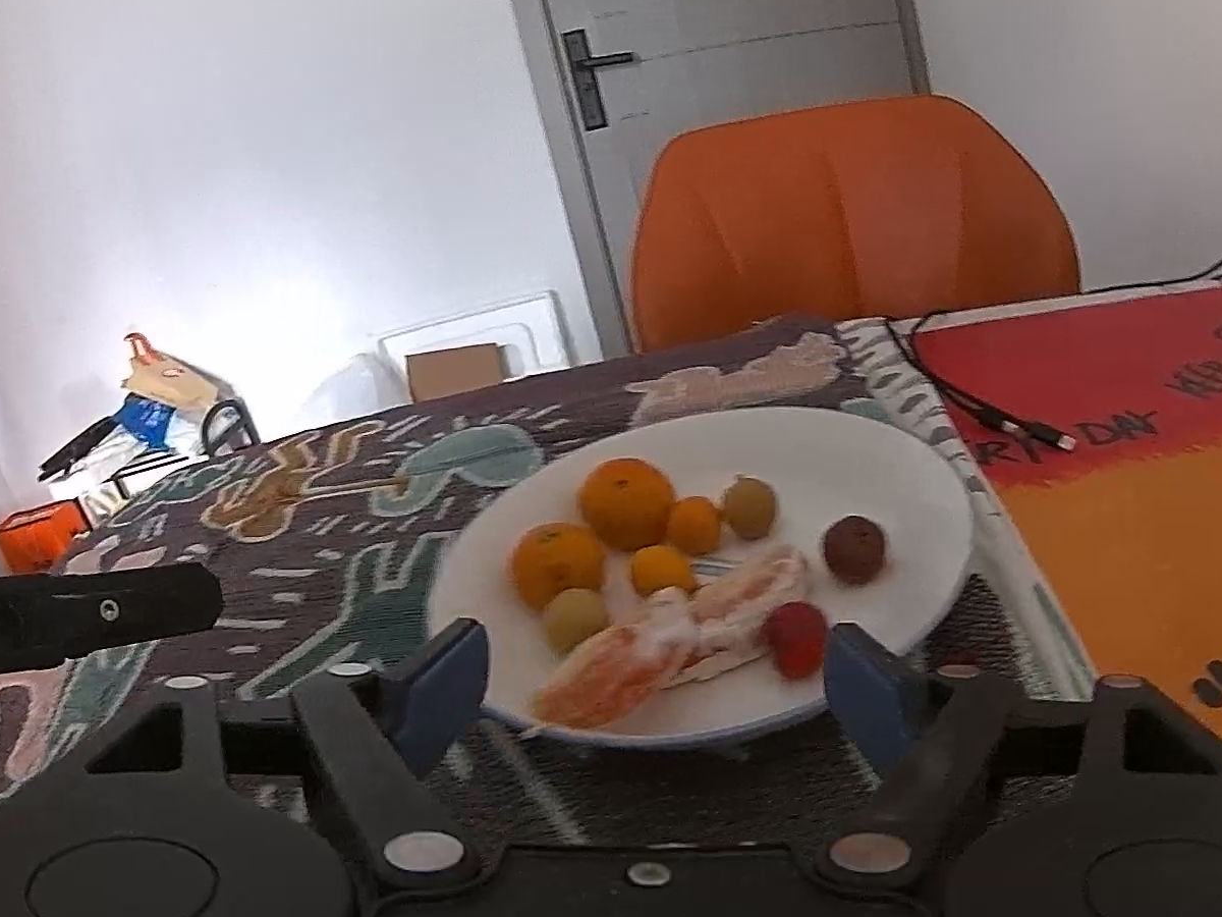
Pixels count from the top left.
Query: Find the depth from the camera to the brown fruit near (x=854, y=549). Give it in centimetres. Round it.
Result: about 28 cm
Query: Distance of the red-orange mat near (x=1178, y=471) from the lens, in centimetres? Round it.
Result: about 31 cm
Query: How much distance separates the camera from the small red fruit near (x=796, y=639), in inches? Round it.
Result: about 10 in
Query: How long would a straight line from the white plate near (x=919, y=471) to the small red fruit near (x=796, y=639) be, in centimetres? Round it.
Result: about 9 cm
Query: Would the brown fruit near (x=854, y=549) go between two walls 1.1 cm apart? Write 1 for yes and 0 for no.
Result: 0
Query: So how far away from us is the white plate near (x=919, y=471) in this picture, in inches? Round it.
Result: about 12 in
